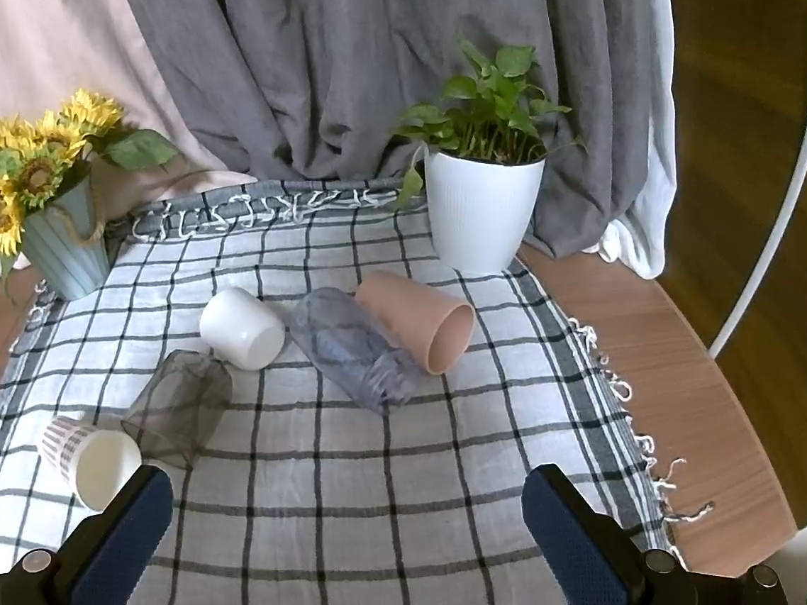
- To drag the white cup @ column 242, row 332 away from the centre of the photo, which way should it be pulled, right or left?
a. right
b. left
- b.
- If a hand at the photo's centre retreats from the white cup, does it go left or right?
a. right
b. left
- a.
